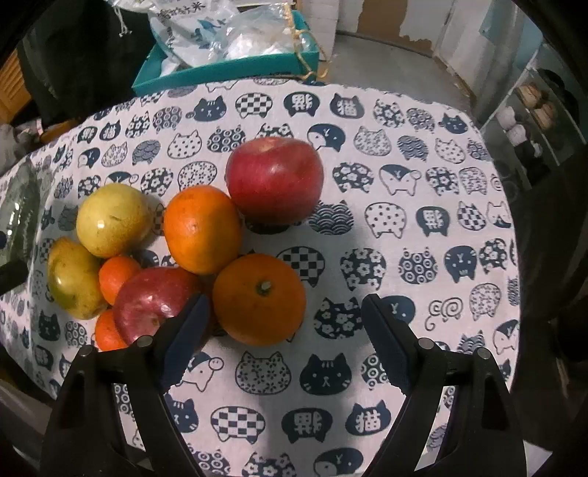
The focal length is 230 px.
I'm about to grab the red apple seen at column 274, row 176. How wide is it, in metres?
0.067 metres.
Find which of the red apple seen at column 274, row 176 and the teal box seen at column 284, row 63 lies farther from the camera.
The teal box.
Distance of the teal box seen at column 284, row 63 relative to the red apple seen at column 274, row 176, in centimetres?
30.4 centimetres.
